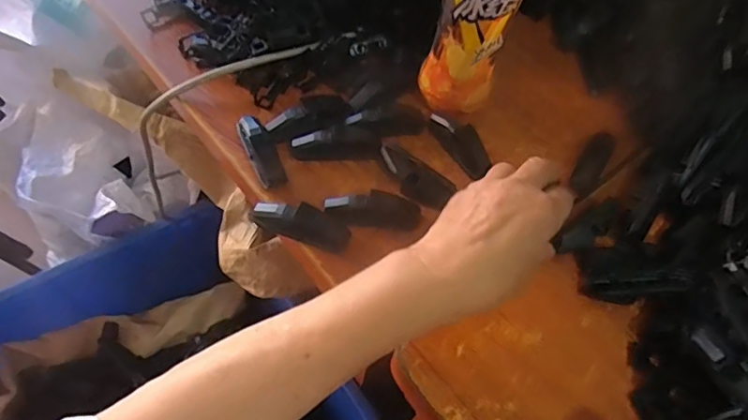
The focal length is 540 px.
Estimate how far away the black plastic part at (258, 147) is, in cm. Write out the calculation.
Endpoints: (244, 116), (279, 186)
Real size ~ 6.4 cm
Size in pixels = sqrt((279 - 244)**2 + (186 - 116)**2) = 78 px
Depth = focal length * real size / size in pixels = 540 * 6.4 / 78 = 44.3 cm
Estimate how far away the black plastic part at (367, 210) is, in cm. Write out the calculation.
Endpoints: (324, 203), (421, 214)
Real size ~ 7.6 cm
Size in pixels = sqrt((421 - 324)**2 + (214 - 203)**2) = 98 px
Depth = focal length * real size / size in pixels = 540 * 7.6 / 98 = 41.9 cm
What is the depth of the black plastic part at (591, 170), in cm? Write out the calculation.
Endpoints: (608, 132), (576, 198)
Real size ~ 6.4 cm
Size in pixels = sqrt((608 - 576)**2 + (198 - 132)**2) = 73 px
Depth = focal length * real size / size in pixels = 540 * 6.4 / 73 = 47.3 cm
